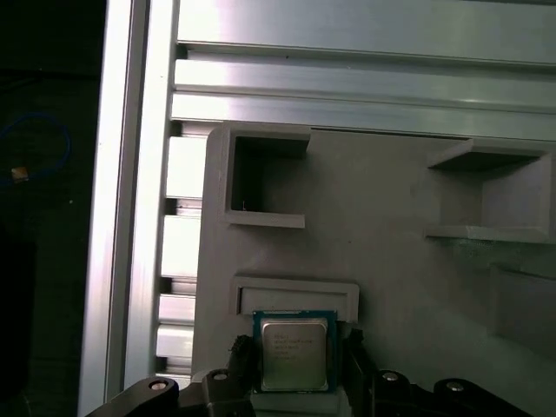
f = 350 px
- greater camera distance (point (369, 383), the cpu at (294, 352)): The cpu at (294, 352)
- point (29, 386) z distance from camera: 101.0 cm
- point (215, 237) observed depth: 16.8 cm
